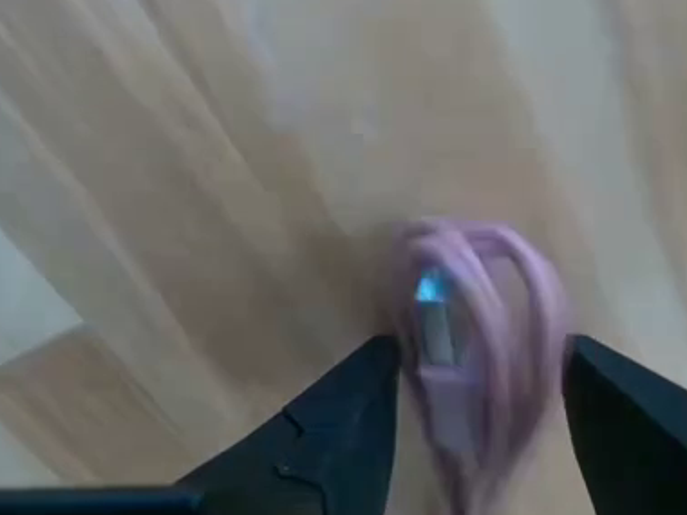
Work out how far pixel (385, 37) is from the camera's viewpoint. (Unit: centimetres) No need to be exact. 9 centimetres.
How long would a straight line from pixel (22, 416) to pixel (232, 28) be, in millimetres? 94 millimetres.
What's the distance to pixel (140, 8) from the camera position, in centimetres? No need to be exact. 10 centimetres.
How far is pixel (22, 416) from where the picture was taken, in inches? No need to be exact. 5 inches.
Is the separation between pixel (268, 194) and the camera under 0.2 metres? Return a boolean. True
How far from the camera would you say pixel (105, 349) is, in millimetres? 125 millimetres.
